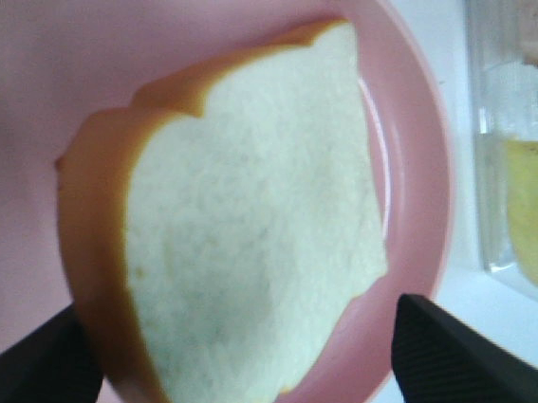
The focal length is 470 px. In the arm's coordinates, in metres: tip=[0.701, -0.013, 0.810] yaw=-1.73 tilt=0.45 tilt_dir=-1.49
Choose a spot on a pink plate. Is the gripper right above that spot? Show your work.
Pink plate: pixel (33, 65)
Spot straight below the gripper: (168, 244)
Gap right in the image ≈ -0.042 m
Gap up in the image ≈ 0.064 m
Image right, in the arm's axes = (cos(yaw), sin(yaw)) = (cos(-1.73), sin(-1.73)) = (-0.159, -0.987)
Image up, in the arm's axes = (-sin(yaw), cos(yaw)) = (0.987, -0.159)
Move = gap right * image right + gap up * image up = -0.042 * (-0.159, -0.987) + 0.064 * (0.987, -0.159) = (0.070, 0.031) m
Target = tip + move = (0.701, -0.013) + (0.070, 0.031) = (0.771, 0.018) m
Length of the move = sqrt(0.070^2 + 0.031^2) = 0.077 m
Lined up (within 0.02 m)? 0.077 >= 0.02, so no
